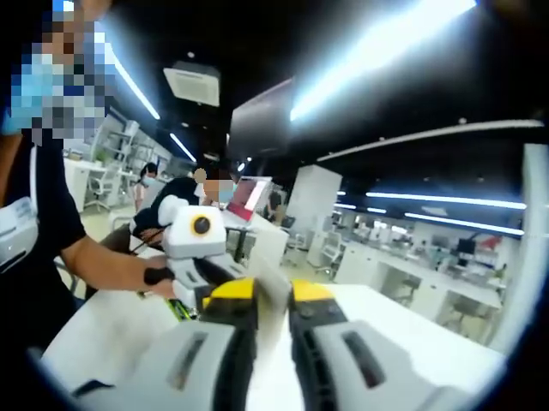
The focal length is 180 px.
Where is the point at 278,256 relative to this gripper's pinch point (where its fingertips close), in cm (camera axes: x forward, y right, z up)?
(214.4, 4.6, -64.2)

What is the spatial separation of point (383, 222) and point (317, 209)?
2.39 meters

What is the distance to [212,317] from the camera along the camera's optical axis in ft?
0.21

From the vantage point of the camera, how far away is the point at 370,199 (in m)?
5.52

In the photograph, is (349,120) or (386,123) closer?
(386,123)

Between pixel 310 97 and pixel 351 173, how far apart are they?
3581 mm

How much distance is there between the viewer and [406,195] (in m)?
4.27

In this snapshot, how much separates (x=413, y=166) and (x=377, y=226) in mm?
2765

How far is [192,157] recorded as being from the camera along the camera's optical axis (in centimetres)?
583.3

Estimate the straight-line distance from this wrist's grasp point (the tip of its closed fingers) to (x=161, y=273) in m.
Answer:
0.16

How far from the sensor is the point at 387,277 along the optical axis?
2.29m

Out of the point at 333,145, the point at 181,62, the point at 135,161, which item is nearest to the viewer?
the point at 181,62

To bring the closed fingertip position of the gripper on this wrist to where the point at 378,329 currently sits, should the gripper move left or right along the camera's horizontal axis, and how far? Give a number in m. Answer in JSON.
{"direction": "right", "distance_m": 0.356}

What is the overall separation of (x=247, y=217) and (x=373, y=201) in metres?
5.92

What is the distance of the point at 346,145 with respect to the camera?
138.46 inches

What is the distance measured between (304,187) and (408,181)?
9.707 feet

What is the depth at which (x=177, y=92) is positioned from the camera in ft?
8.13

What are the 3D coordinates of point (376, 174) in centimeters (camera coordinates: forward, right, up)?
(435.3, 281.3, 79.2)

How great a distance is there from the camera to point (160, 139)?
5.14m

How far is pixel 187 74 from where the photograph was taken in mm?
1919

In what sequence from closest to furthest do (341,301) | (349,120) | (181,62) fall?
1. (341,301)
2. (181,62)
3. (349,120)

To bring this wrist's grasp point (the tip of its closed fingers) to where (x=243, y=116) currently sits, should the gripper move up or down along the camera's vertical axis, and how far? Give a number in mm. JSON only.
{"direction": "up", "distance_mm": 588}

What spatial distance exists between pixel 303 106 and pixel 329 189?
3.33 meters

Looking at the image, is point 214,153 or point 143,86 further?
point 214,153

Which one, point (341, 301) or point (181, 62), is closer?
point (341, 301)

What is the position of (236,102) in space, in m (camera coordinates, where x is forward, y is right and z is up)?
(2.923, -0.699, 1.874)

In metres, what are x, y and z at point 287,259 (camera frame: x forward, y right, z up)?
(3.832, 0.304, -1.239)
